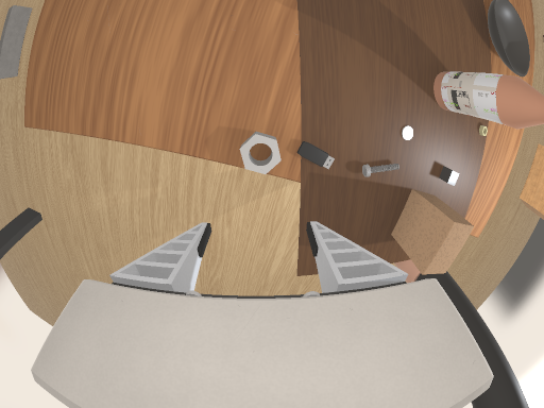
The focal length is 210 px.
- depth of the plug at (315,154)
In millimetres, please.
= 230
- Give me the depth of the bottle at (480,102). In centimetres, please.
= 13.0
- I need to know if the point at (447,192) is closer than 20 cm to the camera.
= No.
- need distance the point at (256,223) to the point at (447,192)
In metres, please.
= 1.015
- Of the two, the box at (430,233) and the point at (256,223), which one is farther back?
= point at (256,223)
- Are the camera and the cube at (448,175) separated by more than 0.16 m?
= Yes.
